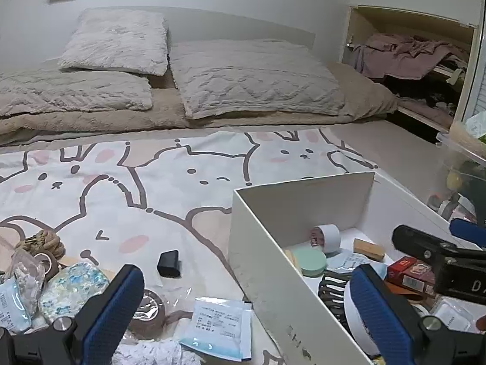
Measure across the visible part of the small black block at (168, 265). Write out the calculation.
Real size ~ 3.5 cm
Endpoints: (168, 250), (168, 278)
Size in the image = 278 - 250 = 28 px
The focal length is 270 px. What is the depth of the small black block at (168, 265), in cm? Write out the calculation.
Depth = focal length * real size / size in the image = 270 * 3.5 / 28 = 33.8 cm
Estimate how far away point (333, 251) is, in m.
0.388
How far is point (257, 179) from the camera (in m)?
0.565
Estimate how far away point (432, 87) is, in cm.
105.7
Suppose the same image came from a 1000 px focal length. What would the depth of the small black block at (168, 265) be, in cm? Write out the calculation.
Depth = focal length * real size / size in the image = 1000 * 3.5 / 28 = 125.0 cm
